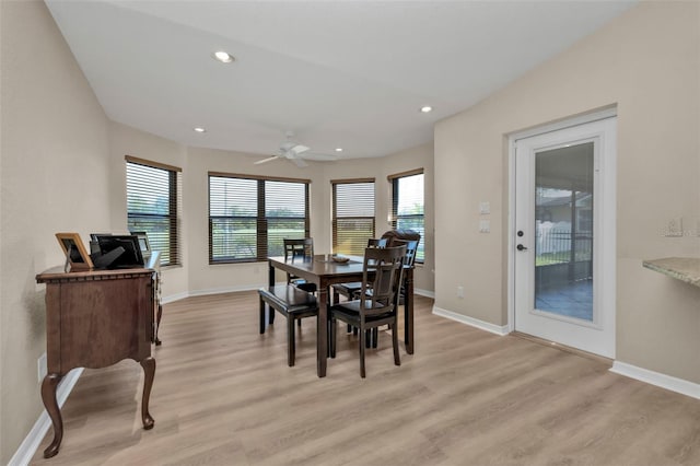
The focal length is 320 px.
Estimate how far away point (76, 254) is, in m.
1.821
